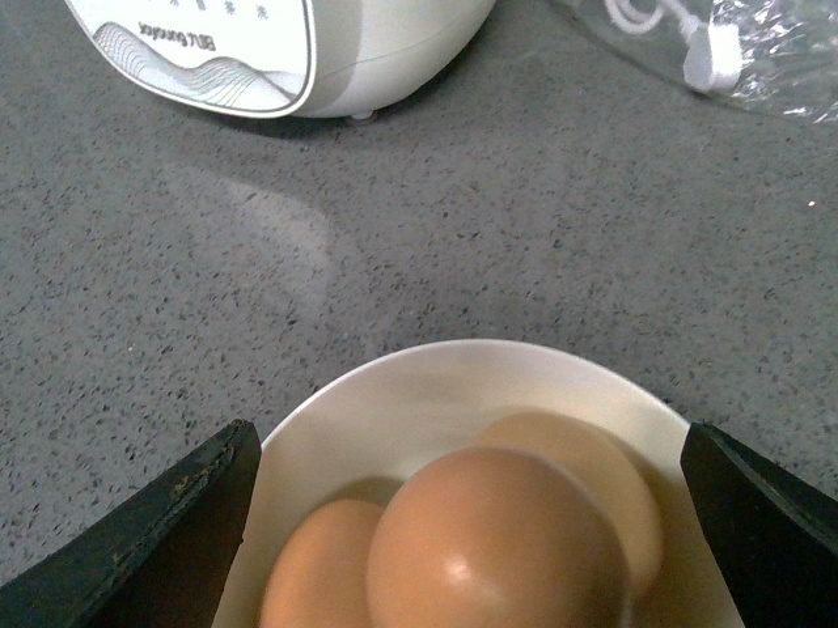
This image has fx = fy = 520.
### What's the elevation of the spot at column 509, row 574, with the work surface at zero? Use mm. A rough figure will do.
about 81 mm

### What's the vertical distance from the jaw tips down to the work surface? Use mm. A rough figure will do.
about 66 mm

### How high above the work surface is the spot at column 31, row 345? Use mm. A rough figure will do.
about 0 mm

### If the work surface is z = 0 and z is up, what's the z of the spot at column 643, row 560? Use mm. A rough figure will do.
about 37 mm

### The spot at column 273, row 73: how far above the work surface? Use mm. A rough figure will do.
about 47 mm

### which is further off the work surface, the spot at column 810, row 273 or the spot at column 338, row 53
the spot at column 338, row 53

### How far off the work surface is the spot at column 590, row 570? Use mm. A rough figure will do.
about 78 mm

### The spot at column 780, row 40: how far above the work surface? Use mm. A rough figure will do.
about 31 mm

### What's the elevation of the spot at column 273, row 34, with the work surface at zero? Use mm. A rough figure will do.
about 65 mm

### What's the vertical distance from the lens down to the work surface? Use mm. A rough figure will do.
about 160 mm

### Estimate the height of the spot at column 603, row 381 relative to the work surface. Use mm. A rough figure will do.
about 49 mm

